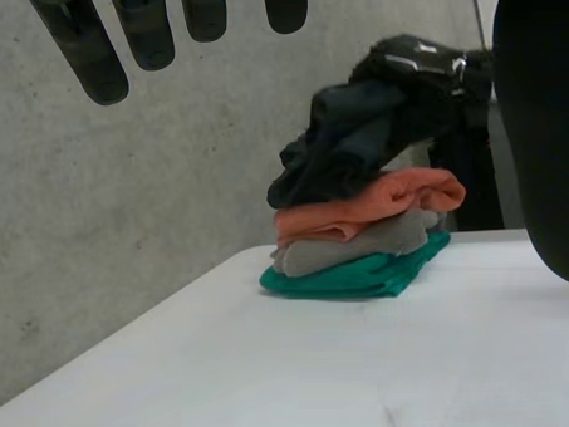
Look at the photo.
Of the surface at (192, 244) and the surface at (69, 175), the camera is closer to the surface at (69, 175).
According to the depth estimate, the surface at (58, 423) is 0.544 m from the camera.
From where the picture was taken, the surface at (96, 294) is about 0.750 m away.
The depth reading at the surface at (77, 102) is 0.747 m.
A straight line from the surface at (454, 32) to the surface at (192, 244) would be 1.813 m long.
